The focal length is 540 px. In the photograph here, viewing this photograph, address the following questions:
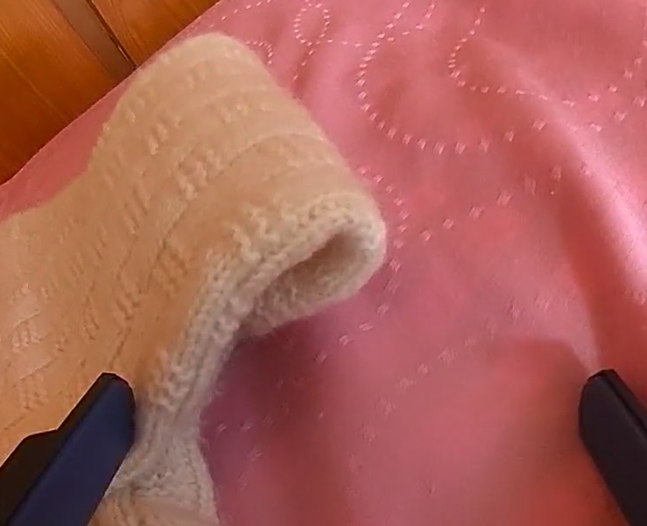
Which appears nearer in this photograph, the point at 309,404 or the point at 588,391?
the point at 588,391

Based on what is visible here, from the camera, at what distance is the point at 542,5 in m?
0.201

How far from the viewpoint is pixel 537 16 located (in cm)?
19.7

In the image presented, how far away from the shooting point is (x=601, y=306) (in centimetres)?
11.1

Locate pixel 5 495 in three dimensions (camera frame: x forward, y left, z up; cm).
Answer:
(7.0, 5.1, -3.8)

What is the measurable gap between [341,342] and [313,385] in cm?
1.3

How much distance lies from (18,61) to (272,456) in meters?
0.405

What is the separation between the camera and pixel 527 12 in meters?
0.203

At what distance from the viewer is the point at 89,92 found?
428 millimetres

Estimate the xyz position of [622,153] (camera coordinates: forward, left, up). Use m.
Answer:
(0.135, -0.085, 0.030)

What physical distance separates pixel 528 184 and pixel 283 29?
213 mm

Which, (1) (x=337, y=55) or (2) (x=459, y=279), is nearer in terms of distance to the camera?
(2) (x=459, y=279)

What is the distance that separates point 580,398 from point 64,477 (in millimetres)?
99

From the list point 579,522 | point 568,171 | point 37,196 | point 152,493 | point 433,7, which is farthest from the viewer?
point 37,196

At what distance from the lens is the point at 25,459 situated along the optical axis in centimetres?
8.0

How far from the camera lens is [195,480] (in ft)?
0.393

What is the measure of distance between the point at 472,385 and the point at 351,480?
0.112 feet

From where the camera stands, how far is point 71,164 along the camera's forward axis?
33.0cm

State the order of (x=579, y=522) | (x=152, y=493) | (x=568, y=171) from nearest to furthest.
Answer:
(x=579, y=522) → (x=152, y=493) → (x=568, y=171)

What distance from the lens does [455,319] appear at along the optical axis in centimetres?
12.7

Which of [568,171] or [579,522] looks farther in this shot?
[568,171]

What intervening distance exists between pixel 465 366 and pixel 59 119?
427 millimetres

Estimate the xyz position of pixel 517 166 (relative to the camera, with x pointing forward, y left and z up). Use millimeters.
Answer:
(149, -57, 28)
